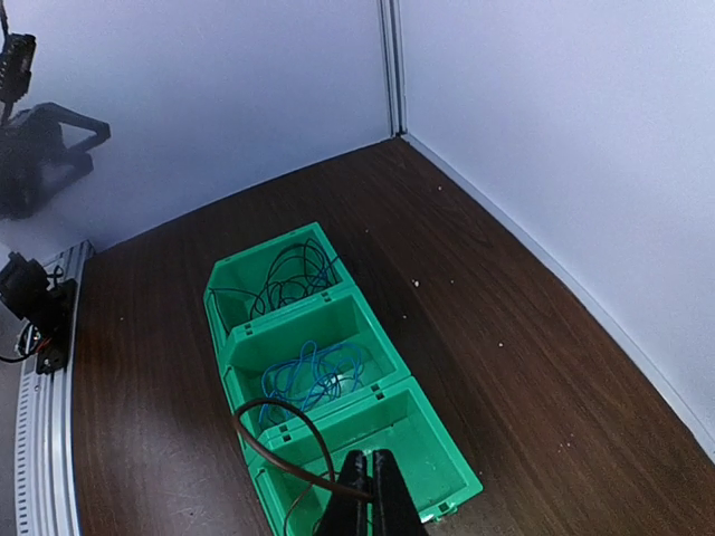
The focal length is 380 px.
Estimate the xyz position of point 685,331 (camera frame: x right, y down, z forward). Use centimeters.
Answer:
(36.7, 7.5, 31.8)

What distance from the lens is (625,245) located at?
0.377m

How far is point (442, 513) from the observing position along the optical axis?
0.244 metres

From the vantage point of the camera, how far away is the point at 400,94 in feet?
2.427

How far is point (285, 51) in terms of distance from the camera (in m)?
0.606

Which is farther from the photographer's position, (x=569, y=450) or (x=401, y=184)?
(x=401, y=184)

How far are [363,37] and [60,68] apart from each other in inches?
22.06

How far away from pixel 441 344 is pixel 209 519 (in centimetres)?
33.0

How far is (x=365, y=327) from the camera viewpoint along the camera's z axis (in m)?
0.397

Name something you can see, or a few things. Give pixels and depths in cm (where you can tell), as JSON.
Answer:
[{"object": "thin dark cable", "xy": [279, 403]}, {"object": "green bins", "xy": [440, 452], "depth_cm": 29.3}]

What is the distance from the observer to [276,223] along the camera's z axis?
24.19 inches

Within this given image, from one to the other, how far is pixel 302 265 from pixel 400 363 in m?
0.222

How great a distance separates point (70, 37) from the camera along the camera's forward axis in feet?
1.338

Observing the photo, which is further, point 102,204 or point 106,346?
point 102,204

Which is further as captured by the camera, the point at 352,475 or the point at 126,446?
the point at 126,446

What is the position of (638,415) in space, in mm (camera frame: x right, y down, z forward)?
(316, 173, 332)

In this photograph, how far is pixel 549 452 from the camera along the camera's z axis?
328mm

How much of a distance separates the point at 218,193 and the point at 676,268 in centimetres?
77.9
